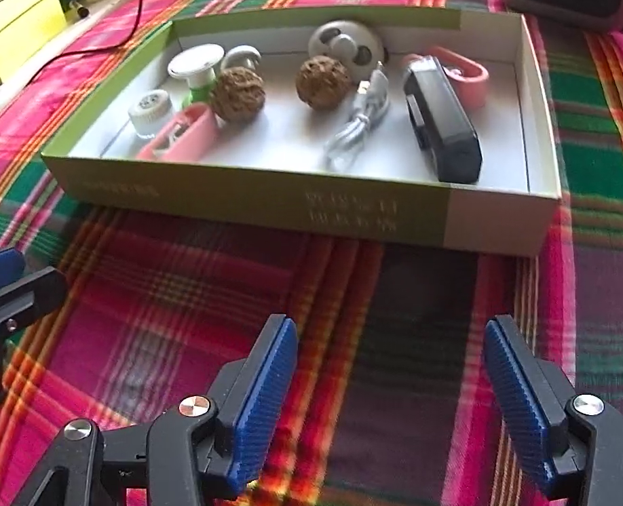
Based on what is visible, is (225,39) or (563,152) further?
(225,39)

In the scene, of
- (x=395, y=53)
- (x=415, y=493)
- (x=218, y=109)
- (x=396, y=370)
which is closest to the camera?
(x=415, y=493)

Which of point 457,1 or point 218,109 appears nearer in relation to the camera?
point 218,109

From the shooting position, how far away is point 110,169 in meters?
0.171

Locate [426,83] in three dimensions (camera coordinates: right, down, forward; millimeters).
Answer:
(50, -76, 171)

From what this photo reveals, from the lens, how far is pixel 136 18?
388mm

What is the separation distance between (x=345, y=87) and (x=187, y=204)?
0.325ft

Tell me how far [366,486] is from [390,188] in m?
0.095

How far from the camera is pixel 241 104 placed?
0.202 meters

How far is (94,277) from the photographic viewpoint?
0.180 metres

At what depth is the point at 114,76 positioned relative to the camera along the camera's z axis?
222 millimetres

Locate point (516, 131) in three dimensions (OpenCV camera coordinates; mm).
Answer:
(99, -60, 181)

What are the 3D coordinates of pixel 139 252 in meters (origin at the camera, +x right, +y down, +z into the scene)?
(-0.080, 0.001, 0.183)

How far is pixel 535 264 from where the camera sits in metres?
0.143

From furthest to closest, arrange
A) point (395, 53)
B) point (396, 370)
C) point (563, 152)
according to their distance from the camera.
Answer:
1. point (395, 53)
2. point (563, 152)
3. point (396, 370)

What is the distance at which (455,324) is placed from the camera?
0.137 meters

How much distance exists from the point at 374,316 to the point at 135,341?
9.6 cm

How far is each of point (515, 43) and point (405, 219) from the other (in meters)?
0.151

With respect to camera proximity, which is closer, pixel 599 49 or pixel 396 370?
pixel 396 370

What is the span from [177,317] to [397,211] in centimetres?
9.5

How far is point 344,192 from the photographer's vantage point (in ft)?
0.460

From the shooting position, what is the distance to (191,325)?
157mm

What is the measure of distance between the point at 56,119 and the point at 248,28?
17.7cm
